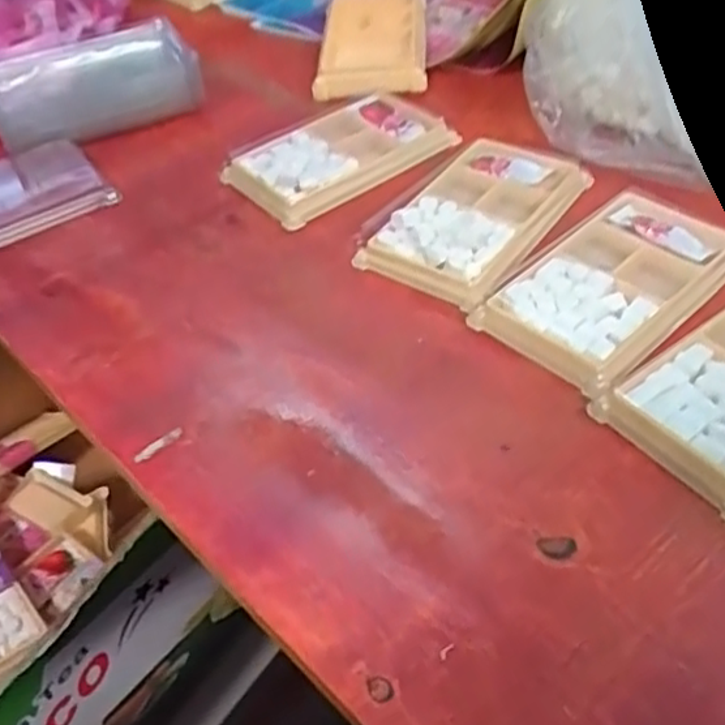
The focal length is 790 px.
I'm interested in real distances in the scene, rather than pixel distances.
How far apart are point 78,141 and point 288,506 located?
0.345m

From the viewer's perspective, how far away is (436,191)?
47.4cm

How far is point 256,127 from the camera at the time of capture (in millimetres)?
633

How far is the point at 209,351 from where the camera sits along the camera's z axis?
400 millimetres

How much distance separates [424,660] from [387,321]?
0.591 feet

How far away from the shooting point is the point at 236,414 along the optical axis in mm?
367

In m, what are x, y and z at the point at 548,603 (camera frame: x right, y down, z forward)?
(0.068, 0.088, 0.293)

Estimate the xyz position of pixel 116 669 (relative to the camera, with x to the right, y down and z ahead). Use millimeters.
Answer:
(-162, 203, 524)

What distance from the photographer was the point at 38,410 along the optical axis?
797mm

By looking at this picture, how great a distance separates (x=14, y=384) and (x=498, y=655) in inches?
24.14

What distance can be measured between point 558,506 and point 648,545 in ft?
0.121

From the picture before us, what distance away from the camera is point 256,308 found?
42.5 centimetres

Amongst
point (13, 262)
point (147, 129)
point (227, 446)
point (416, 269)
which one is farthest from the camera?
point (147, 129)

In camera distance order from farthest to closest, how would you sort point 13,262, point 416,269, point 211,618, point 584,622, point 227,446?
point 211,618, point 13,262, point 416,269, point 227,446, point 584,622

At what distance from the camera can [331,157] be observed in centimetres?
50.2

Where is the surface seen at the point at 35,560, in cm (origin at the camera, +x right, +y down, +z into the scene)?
(-25.7, 15.5, 62.3)

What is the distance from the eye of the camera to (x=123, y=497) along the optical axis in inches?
27.36

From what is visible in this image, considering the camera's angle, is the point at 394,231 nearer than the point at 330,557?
No

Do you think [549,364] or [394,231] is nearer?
[549,364]

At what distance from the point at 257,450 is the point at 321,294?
11.5cm

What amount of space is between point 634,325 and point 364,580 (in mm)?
182

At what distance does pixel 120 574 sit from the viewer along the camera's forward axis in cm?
46.8

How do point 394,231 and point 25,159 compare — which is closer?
point 394,231
